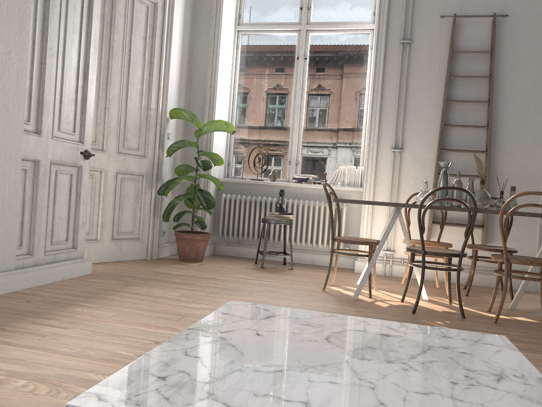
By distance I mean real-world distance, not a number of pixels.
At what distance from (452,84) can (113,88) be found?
346 cm

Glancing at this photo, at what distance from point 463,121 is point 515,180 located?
805 millimetres

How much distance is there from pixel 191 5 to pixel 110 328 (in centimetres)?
429

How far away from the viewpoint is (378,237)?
202 inches

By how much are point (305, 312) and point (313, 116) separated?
15.0ft

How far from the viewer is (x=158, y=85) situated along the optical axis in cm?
492

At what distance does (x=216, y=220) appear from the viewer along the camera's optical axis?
19.1ft

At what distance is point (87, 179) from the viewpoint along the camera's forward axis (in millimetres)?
3878

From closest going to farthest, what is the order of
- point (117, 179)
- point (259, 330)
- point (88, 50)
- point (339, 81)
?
point (259, 330)
point (88, 50)
point (117, 179)
point (339, 81)

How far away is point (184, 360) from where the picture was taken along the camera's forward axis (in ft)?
3.22

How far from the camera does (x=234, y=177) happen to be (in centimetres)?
587

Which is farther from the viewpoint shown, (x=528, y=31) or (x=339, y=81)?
(x=339, y=81)

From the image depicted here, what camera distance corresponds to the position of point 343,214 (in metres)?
5.29

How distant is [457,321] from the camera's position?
3.21m

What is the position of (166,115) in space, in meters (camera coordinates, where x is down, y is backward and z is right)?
(-1.00, -5.14, -1.14)

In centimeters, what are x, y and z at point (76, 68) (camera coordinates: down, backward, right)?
(-109, -367, -152)

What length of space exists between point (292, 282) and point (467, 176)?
216 centimetres

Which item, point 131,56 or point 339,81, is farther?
point 339,81

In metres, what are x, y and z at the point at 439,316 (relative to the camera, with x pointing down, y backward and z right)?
(0.77, -3.33, 1.20)

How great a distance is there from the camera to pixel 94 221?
14.6 feet

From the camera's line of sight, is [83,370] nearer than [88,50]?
Yes

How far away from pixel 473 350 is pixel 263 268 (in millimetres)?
3769

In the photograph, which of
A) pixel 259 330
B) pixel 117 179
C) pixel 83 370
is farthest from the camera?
pixel 117 179
